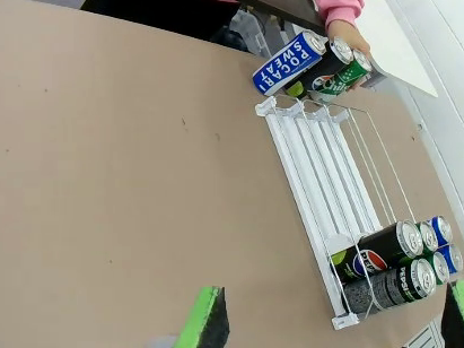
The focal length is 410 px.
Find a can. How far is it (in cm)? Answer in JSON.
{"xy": [304, 50], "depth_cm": 63.8}
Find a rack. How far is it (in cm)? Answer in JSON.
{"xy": [329, 144], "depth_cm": 77.3}
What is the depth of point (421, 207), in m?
0.969
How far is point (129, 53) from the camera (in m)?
0.531
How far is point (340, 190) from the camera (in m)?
0.728
